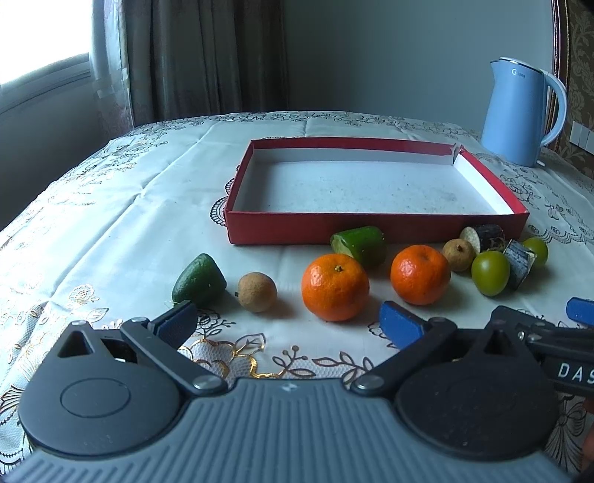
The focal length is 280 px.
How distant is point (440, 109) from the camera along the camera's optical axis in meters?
0.988

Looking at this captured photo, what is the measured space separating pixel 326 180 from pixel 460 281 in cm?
19.1

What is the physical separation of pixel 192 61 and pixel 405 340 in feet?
3.167

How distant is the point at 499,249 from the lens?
18.6 centimetres

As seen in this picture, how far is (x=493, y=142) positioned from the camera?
458 mm

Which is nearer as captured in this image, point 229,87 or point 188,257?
point 188,257

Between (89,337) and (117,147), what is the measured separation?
1.978 ft

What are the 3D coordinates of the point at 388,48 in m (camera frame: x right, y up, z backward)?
(0.423, 0.811, -0.941)

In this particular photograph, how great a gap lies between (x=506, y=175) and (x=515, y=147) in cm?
13.4

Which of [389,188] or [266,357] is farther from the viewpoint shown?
[389,188]

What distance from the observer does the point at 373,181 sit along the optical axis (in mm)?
323

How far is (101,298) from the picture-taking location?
0.592 feet

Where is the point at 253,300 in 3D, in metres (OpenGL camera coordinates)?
(-0.023, -0.040, -0.167)

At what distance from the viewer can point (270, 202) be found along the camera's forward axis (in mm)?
286

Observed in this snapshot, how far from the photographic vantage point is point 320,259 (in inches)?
6.75

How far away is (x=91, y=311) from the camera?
168 mm

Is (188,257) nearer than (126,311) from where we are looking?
No
